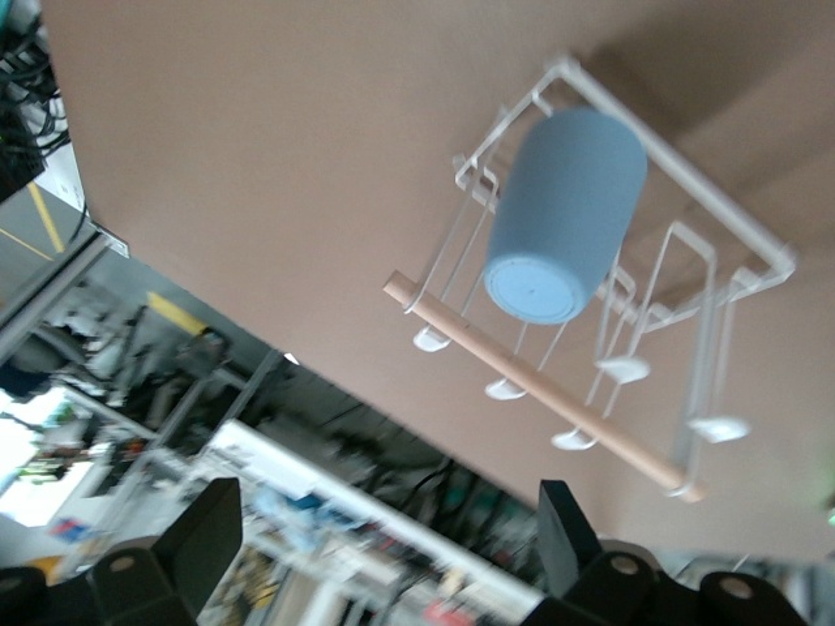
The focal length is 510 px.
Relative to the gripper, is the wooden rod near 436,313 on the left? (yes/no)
No.
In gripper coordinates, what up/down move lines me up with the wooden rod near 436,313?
Up 5.4 cm.
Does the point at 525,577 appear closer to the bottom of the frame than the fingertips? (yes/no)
Yes.
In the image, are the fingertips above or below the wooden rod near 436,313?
Below.
